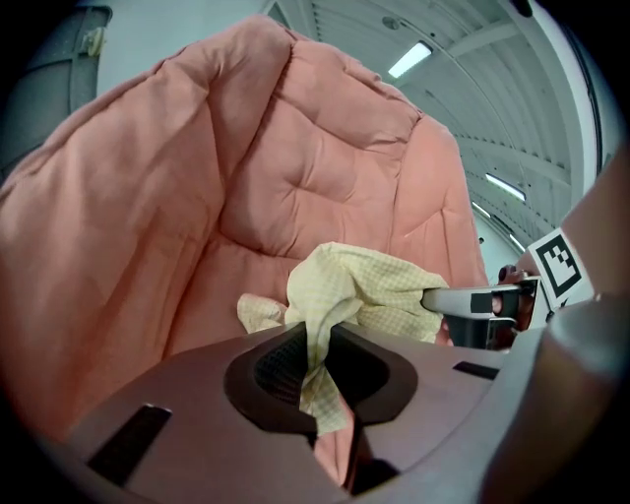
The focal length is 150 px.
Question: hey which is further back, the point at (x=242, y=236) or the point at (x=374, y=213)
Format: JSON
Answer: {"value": "point at (x=374, y=213)"}

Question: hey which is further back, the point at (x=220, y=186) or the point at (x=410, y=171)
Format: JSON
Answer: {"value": "point at (x=410, y=171)"}

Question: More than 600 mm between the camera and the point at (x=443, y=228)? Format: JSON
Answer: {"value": false}

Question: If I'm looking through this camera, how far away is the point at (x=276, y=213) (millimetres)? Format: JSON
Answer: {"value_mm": 260}

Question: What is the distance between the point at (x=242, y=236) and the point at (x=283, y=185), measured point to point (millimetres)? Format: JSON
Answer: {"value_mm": 120}

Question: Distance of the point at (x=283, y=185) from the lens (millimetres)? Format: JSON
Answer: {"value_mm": 263}

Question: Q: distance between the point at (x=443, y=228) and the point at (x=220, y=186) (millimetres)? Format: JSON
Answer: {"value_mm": 425}

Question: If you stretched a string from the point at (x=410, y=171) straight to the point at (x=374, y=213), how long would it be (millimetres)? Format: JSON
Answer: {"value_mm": 162}

